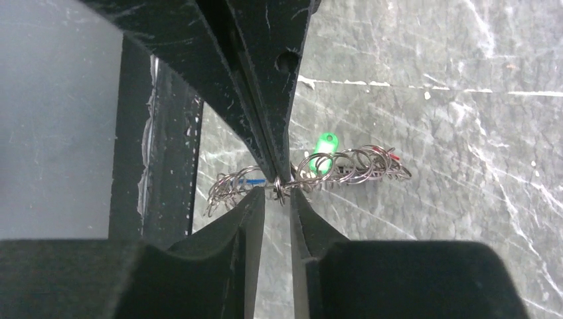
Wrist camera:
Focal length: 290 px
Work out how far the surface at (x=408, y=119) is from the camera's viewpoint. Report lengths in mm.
307
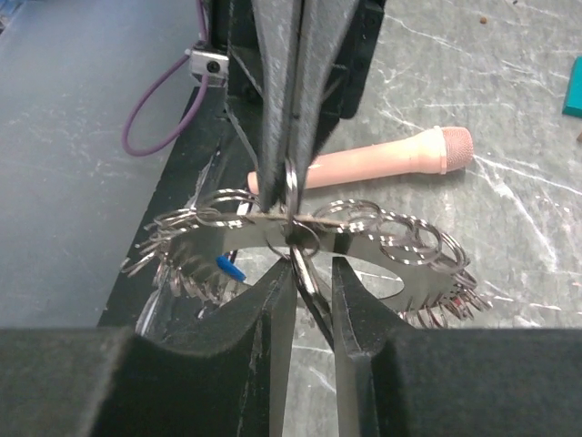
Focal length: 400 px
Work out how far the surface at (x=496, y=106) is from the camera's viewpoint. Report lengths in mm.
430
